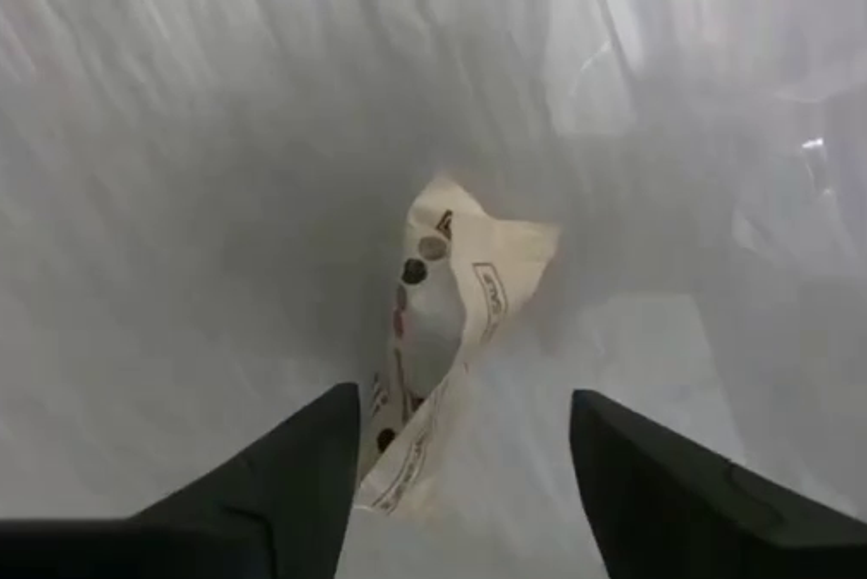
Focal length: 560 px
Operator: How far away does the pale cream twisted candy seen at x=433, y=335 sit from the point where this was shot?
Robot: Approximately 0.097 metres
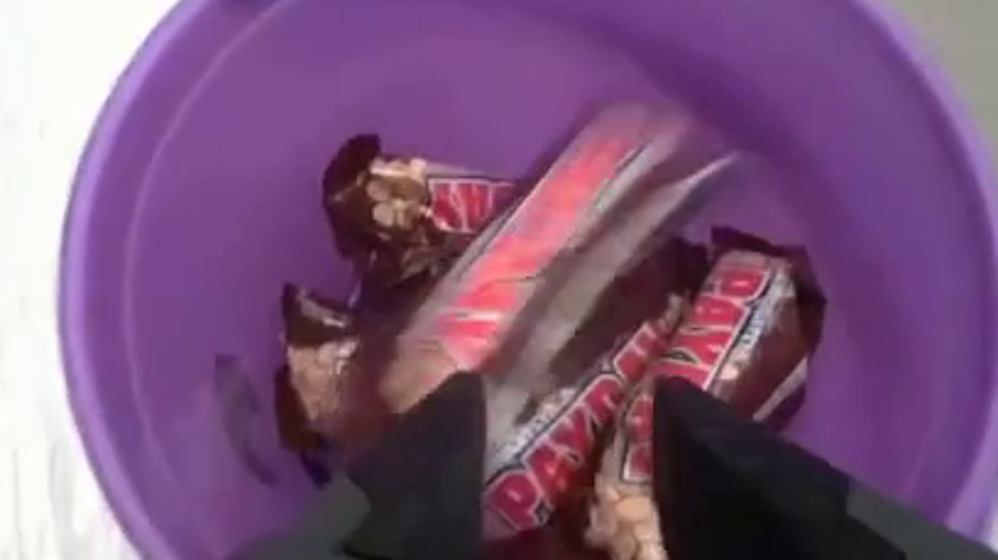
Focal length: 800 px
Operator: How far away does the dark bar seen at x=556, y=267 sit from the point where this was shot?
Robot: Approximately 0.162 metres
